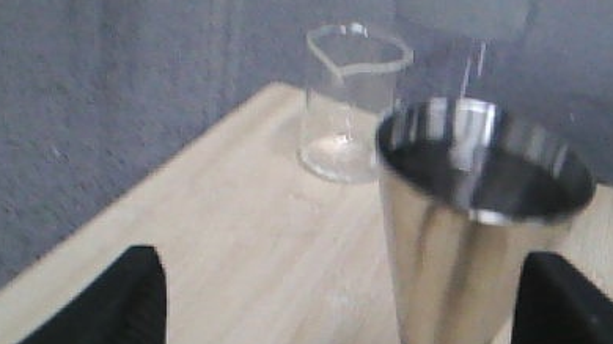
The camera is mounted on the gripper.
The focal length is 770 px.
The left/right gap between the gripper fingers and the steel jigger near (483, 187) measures 3.3 cm right.
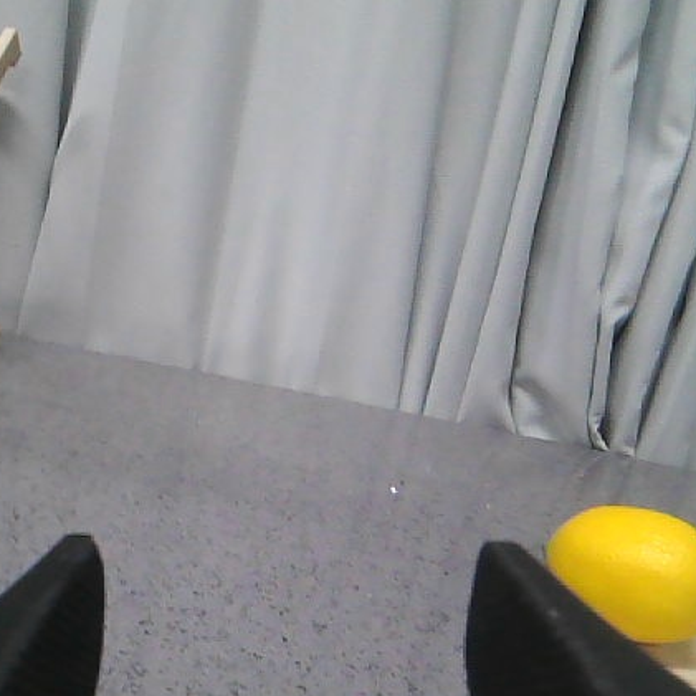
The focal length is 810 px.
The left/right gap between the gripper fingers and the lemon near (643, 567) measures 17.4 cm right.
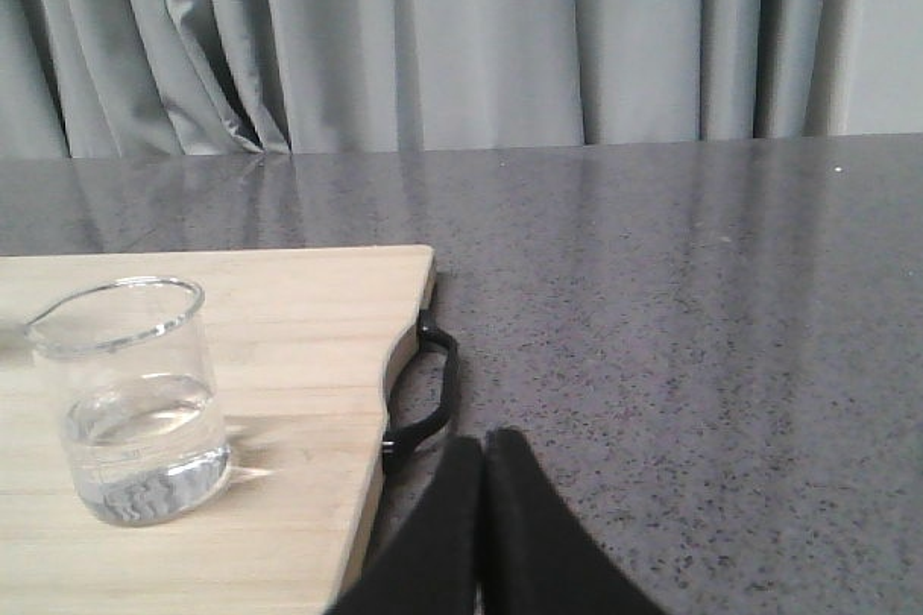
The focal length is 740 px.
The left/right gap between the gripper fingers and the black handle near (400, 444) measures 3.1 cm left.
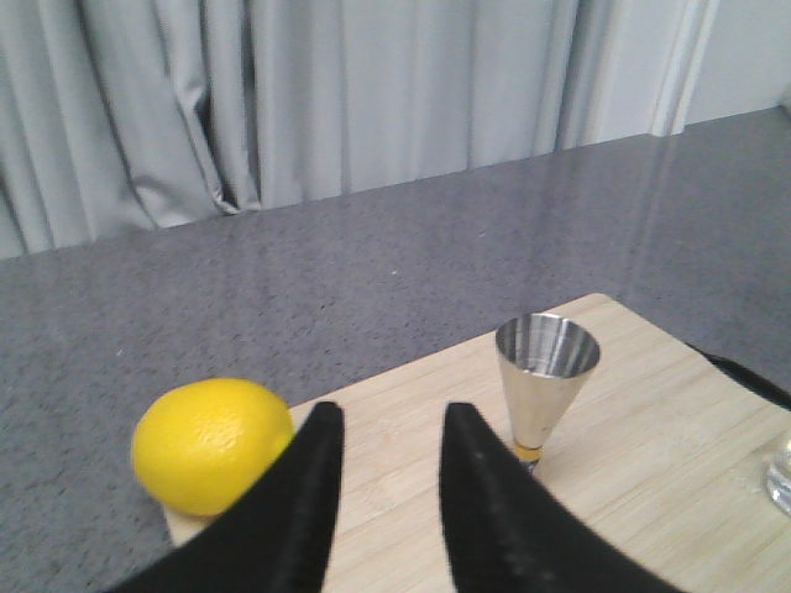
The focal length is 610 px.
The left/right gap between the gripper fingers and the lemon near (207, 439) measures 9.1 cm left.
